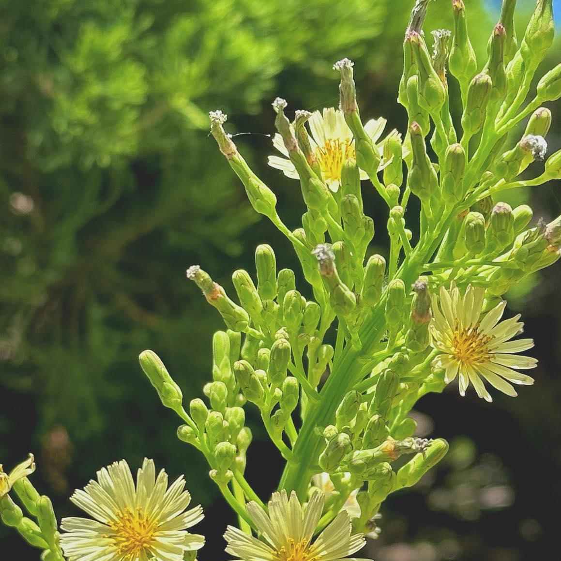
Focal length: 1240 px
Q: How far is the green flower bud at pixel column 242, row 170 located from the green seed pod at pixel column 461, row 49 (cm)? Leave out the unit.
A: 3.4
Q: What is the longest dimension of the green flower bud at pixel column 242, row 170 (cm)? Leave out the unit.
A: 1.7
